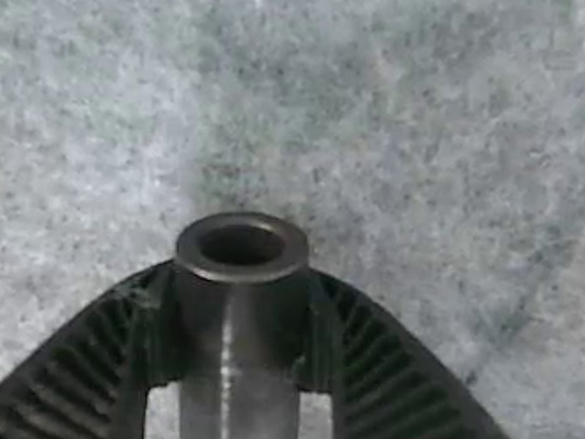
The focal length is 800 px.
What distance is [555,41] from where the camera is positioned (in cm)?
12.3

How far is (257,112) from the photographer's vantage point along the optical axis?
4.98 inches

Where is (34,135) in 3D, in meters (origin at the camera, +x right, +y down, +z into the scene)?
(-0.041, -0.013, 0.127)

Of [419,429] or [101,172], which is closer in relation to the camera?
[419,429]

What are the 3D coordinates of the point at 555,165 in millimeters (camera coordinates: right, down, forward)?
(43, -9, 129)

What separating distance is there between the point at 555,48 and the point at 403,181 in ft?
0.104

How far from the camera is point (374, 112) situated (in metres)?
0.127

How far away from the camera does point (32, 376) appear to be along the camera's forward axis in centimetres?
9.7

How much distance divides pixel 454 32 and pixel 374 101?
0.054 feet

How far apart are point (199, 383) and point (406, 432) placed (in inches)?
1.36

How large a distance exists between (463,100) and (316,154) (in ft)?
0.082

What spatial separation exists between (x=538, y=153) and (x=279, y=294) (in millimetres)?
51

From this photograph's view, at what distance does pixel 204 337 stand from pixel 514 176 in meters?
0.057

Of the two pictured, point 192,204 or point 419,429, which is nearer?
point 419,429

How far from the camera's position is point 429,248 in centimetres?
13.4

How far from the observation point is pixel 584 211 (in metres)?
0.132

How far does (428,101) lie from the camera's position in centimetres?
12.6

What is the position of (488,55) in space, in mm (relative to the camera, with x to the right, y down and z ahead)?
(31, -26, 124)

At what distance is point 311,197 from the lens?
0.131 meters

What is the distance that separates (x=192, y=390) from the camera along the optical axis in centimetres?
11.7

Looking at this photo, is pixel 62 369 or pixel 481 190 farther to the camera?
pixel 481 190
